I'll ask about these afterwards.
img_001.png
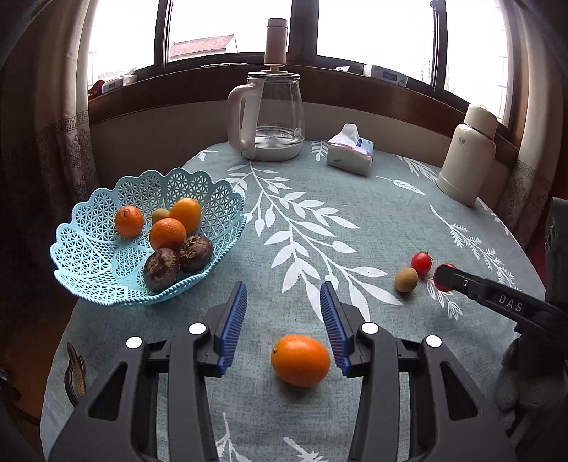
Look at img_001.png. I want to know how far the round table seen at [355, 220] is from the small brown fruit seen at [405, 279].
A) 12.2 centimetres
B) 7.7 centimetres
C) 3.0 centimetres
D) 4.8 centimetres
A

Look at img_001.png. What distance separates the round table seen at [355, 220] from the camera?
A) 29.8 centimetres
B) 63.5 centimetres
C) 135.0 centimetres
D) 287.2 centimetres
A

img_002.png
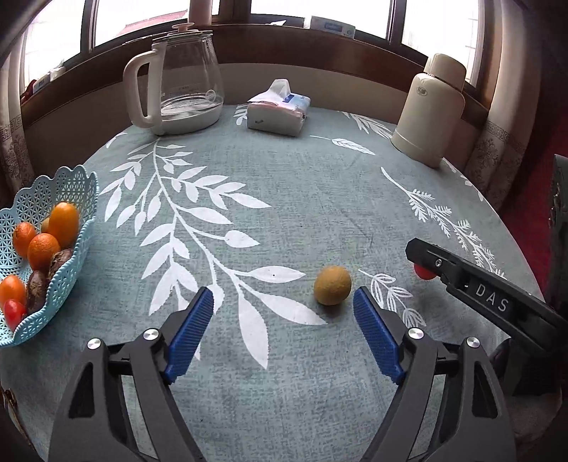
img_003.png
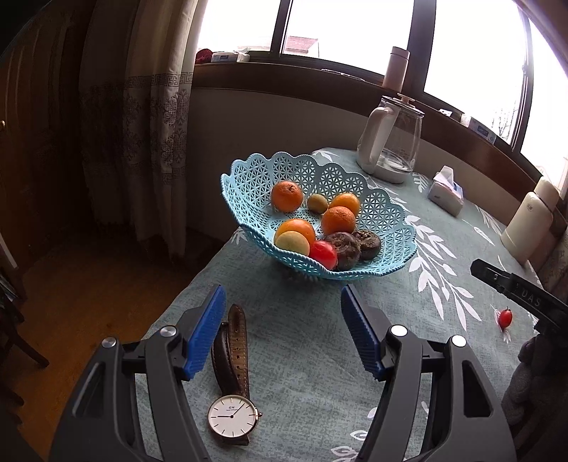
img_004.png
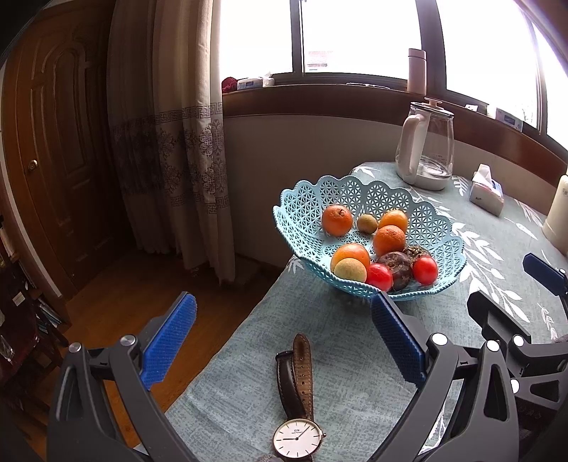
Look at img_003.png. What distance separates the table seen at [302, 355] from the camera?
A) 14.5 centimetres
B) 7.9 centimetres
A

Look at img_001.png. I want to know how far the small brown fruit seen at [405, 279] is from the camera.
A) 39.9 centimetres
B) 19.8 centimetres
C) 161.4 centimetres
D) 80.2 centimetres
B

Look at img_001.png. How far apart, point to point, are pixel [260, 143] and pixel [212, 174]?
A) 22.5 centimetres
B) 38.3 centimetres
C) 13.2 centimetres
C

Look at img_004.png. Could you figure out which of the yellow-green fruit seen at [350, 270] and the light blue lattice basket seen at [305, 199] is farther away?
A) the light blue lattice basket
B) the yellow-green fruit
A

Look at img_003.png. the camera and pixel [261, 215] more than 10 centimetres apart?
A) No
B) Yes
B

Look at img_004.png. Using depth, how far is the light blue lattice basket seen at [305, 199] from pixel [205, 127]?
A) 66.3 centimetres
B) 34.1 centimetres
A

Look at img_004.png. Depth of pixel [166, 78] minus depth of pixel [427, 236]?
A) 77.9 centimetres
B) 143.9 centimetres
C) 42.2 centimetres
C

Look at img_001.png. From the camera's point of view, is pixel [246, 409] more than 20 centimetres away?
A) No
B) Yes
A

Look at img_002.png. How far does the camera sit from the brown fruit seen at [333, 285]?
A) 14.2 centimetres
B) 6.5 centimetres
A

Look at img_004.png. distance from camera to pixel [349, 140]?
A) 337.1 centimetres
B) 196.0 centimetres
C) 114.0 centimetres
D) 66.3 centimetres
D

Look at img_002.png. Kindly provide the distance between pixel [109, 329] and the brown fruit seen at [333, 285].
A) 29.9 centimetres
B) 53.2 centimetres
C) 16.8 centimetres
C

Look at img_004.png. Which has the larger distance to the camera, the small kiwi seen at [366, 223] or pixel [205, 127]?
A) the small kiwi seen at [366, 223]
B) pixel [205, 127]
B

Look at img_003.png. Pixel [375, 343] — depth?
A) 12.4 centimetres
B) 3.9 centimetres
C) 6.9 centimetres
C

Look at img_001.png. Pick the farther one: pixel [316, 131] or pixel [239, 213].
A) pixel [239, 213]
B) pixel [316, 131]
B

